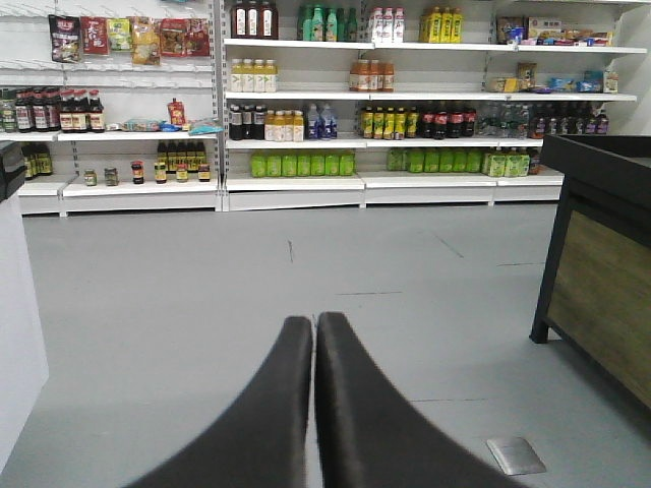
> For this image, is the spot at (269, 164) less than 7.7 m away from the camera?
Yes.
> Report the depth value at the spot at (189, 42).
Approx. 3.07 m.
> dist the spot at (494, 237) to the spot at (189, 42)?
Approx. 2.14 m.
